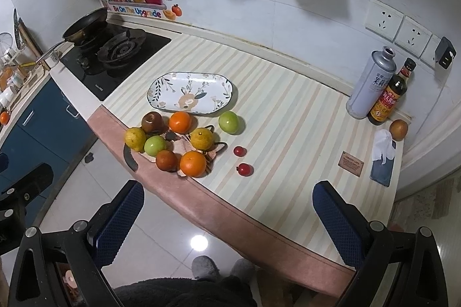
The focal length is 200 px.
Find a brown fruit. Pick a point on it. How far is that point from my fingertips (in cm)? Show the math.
Where the fingertips would meet: pixel (229, 180), depth ≈ 12.9 cm
Brown fruit: pixel (165, 159), depth ≈ 47.3 cm
Ahead = object depth - fingertip depth = 47.3 - 12.9 = 34.4 cm
Right of the fingertips ≈ -15.0 cm
Down from the fingertips ≈ 4.9 cm
Total distance = √(ahead² + right² + down²) = √(34.4² + (-15.0)² + 4.9²) = 37.8 cm
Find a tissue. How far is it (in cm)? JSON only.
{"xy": [382, 147], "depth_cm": 44.0}
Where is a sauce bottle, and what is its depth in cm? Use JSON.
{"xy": [397, 86], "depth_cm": 39.1}
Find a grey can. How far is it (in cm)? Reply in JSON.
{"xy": [380, 66], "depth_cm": 37.7}
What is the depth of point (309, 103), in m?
0.59
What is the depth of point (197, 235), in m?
1.09
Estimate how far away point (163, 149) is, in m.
0.51
